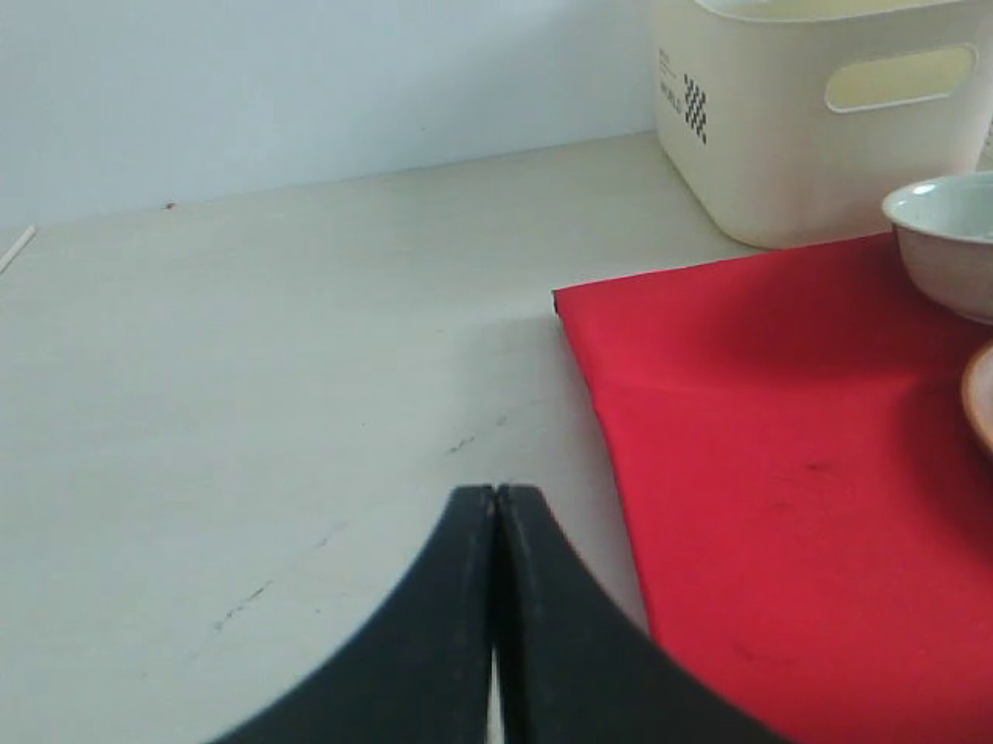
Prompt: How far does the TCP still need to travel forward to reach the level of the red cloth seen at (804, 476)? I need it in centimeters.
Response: Approx. 17.7 cm

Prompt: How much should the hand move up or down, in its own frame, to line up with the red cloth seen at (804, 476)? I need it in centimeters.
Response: 9.4 cm down

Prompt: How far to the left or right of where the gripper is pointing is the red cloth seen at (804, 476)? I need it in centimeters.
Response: 12.7 cm to the right

